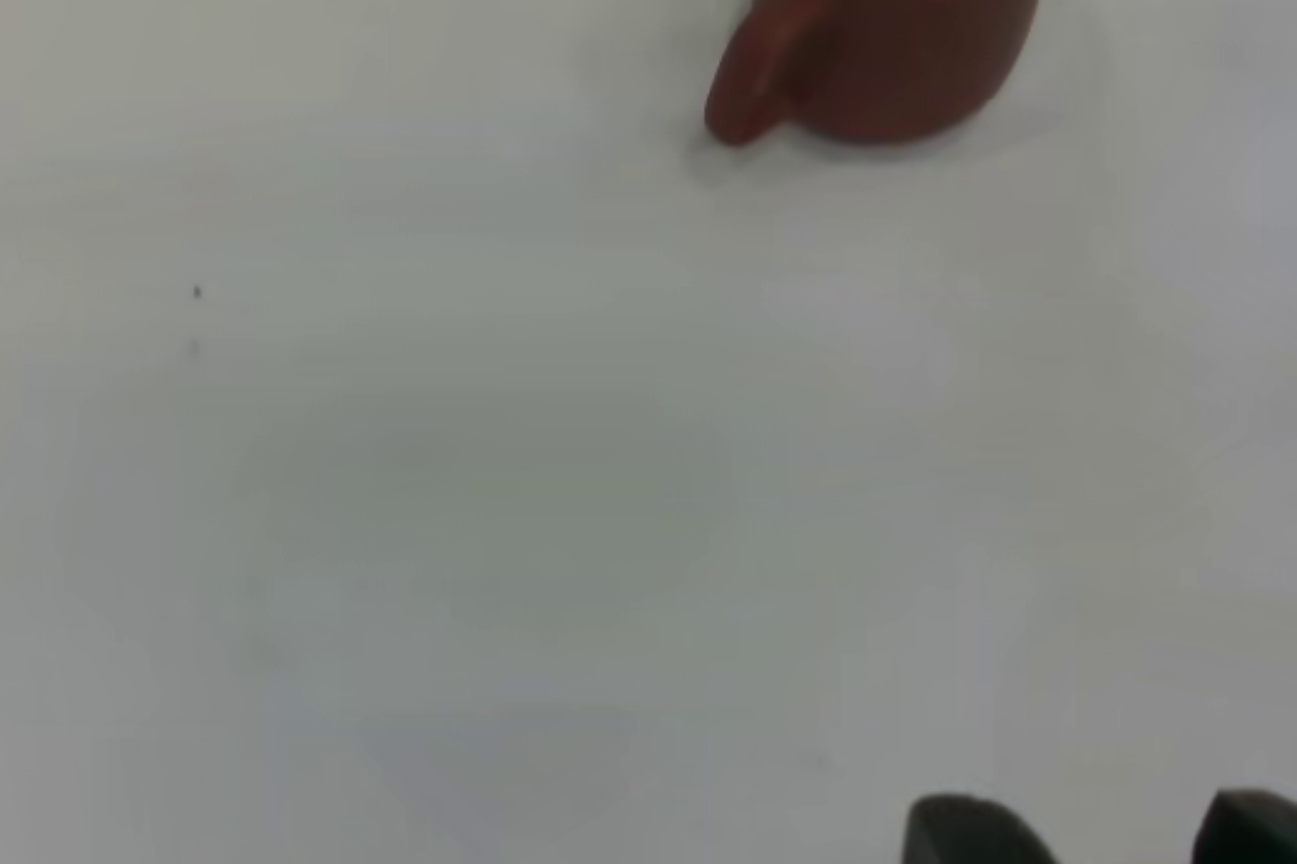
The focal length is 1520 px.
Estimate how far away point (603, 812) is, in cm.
47.6
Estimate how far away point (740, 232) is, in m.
0.54
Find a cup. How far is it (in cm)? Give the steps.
Location: (875, 41)
Endpoints: (730, 43), (1021, 43)
Size in the image = 1021 - 730 = 291 px
Real size: about 10.1 cm
Depth = focal length * real size / size in the image = 1520 * 10.1 / 291 = 52.8 cm
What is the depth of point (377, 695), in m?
0.49
